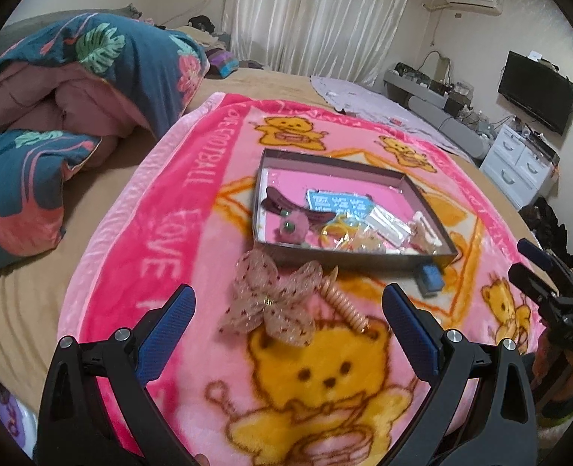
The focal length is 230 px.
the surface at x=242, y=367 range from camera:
17 cm
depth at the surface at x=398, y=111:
114 cm
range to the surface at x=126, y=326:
18 cm
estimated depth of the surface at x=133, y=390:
4 cm
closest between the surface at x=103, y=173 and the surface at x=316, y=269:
the surface at x=316, y=269
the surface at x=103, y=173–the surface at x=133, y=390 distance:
48 cm
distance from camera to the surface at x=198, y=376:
16 cm
